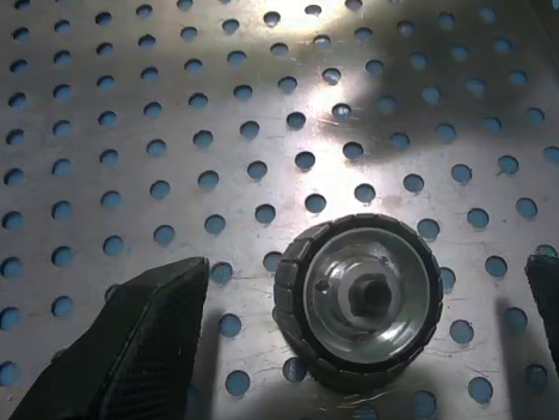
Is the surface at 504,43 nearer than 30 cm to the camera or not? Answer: Yes.
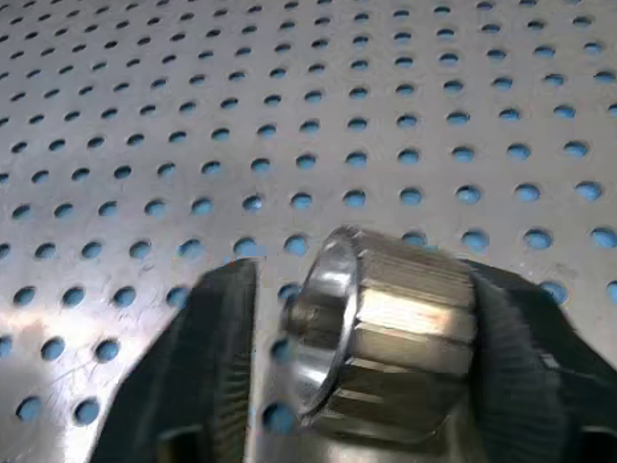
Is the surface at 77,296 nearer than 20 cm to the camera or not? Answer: Yes.
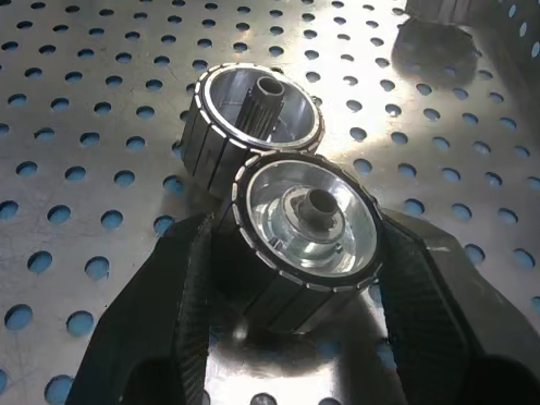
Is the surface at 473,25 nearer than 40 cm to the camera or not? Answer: Yes.
